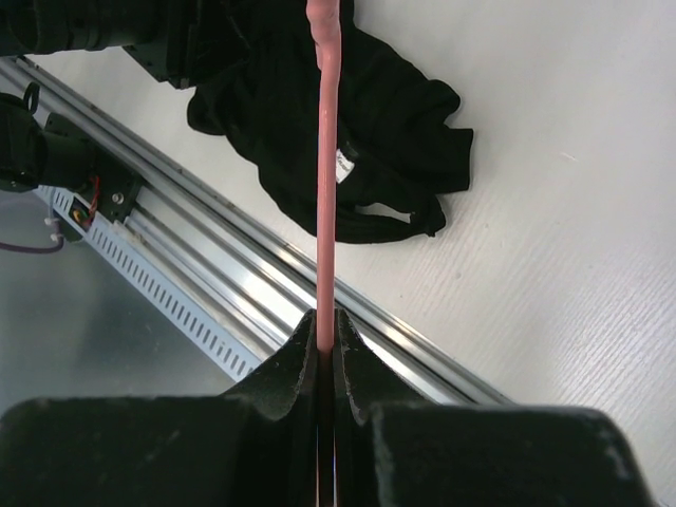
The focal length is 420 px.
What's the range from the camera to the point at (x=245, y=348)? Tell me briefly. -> From where the picture was taken, the point at (x=245, y=348) is about 42.4 centimetres away.
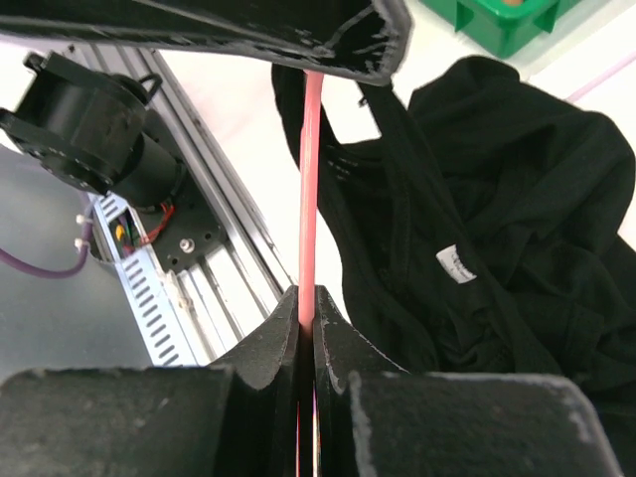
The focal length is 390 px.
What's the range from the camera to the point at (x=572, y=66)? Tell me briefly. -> From where the picture was taken, the point at (x=572, y=66) is about 29.5 centimetres away.
